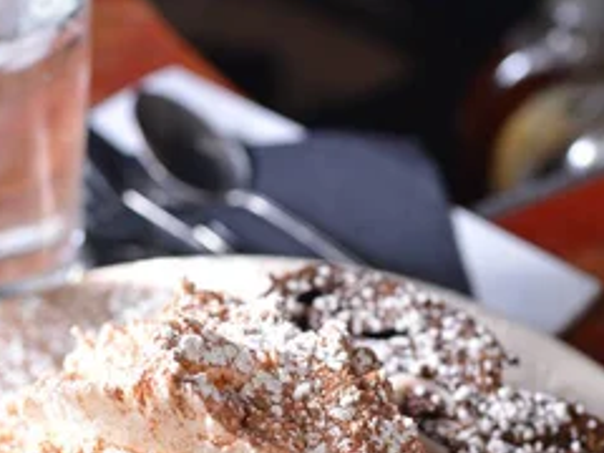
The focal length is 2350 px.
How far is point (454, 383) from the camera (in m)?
0.667
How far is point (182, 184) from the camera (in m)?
0.807
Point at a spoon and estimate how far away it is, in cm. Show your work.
Pixel: (217, 172)
Opposite edges: (137, 111), (358, 260)
Size in pixels = √((358 − 137)² + (260 − 111)²) = 267 px
Real size ≈ 9.2 cm
Depth = focal length × real size ÷ size in pixels = 2350 × 9.2 ÷ 267 = 81.0 cm
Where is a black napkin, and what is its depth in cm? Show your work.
Pixel: (330, 197)
Opposite edges: (89, 207), (446, 207)
Size in pixels = 446 − 89 = 357 px
Real size ≈ 12.0 cm
Depth = focal length × real size ÷ size in pixels = 2350 × 12.0 ÷ 357 = 79.0 cm
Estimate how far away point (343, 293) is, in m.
0.698
